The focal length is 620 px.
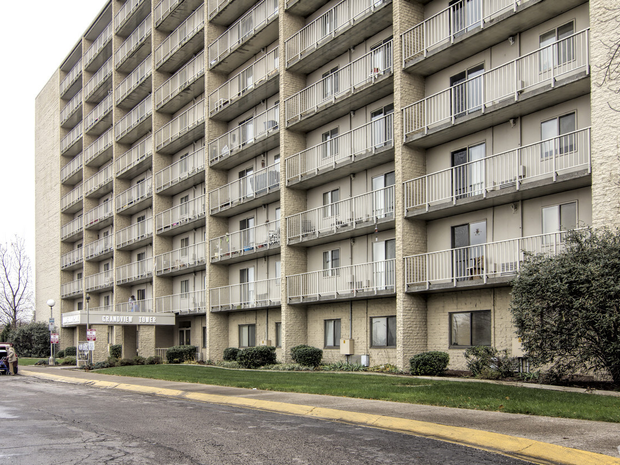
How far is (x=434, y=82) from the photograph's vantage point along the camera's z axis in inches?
948

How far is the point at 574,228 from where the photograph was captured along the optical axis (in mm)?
17994

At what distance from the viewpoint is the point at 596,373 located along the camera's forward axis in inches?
632

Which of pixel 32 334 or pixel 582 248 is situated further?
pixel 32 334

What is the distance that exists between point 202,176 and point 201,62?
7.05 meters

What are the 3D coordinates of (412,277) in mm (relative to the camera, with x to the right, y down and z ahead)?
(3736, 1625, 22819)

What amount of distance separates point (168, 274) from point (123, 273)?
746 cm

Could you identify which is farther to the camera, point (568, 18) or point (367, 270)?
point (367, 270)

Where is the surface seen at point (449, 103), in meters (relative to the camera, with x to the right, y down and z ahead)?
(5.06, -4.68, 22.76)

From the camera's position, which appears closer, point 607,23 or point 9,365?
point 607,23

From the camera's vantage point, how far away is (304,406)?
13445 millimetres

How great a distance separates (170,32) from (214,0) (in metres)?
7.98

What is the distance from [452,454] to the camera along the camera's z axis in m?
8.26

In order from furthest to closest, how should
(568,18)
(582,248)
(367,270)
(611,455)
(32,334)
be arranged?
(32,334) > (367,270) > (568,18) > (582,248) > (611,455)

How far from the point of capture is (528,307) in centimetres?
1641

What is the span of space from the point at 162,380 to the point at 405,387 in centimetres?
1014

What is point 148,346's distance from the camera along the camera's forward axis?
132 ft

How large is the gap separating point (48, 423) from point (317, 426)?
5.07m

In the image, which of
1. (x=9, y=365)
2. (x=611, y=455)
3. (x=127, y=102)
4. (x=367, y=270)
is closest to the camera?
(x=611, y=455)

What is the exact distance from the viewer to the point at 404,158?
2336 cm

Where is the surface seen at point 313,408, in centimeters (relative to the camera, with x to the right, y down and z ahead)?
(8, 366, 1299)

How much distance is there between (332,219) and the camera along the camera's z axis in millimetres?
27521

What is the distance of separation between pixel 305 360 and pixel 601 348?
13709mm
